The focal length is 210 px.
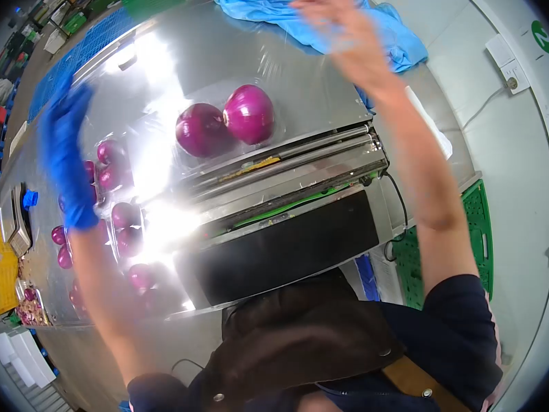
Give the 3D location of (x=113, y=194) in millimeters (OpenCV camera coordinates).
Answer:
(-494, -33, 513)

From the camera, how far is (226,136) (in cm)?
31.7

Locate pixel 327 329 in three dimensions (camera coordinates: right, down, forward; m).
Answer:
(0.066, 0.151, 0.222)

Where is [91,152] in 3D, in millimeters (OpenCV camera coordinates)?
(-602, -173, 485)

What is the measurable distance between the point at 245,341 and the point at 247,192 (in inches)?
9.34

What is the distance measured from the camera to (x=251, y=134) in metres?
0.297

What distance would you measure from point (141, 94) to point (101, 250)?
0.499 meters

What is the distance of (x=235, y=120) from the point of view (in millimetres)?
284

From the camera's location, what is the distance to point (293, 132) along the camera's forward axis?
355 mm

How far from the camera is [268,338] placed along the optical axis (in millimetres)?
229

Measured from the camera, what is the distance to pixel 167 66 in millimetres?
501

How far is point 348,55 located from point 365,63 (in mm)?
19

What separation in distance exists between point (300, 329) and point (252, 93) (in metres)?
0.333

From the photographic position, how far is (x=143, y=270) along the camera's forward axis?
0.470m

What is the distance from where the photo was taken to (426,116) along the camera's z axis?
0.518 metres

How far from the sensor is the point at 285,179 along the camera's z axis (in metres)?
0.361
